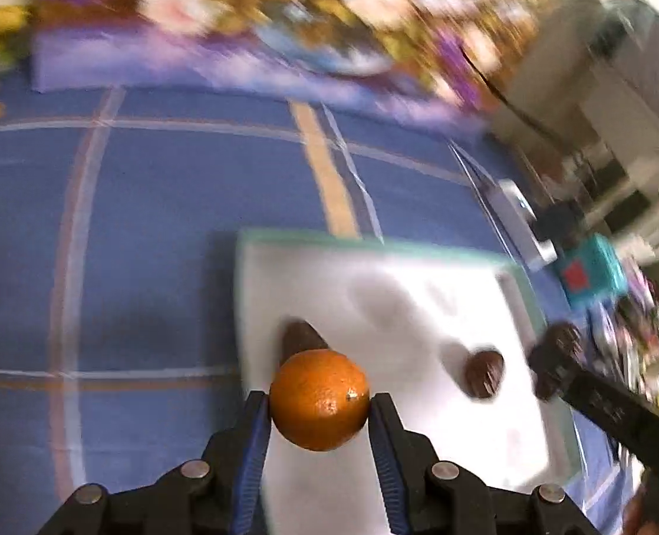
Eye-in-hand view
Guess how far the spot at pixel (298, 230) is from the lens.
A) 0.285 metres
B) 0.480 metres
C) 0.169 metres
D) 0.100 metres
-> A
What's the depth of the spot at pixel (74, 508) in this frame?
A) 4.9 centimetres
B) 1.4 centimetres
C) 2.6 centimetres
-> A
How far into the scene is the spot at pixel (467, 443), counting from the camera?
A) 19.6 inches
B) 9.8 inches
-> B
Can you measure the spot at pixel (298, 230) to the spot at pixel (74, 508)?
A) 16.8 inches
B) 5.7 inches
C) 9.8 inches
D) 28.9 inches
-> C
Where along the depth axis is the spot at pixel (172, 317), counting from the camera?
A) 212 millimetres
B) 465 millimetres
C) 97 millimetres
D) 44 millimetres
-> A
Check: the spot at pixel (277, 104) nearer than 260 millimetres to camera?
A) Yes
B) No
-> B
